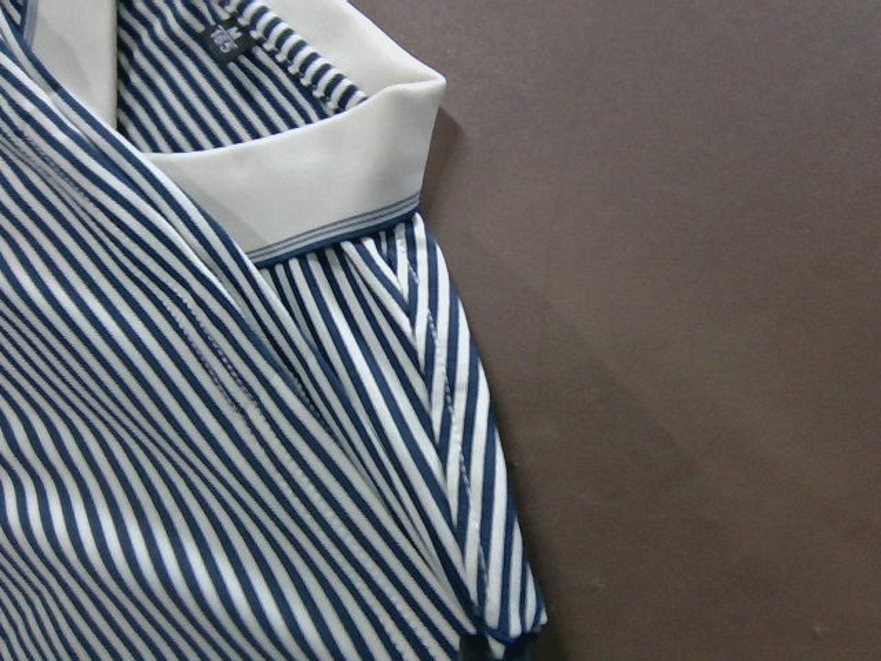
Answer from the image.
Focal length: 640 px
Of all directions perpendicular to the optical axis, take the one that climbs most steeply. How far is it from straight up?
76 deg
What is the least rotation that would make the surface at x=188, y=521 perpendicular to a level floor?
70 deg
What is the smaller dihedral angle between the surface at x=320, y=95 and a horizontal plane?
8 deg
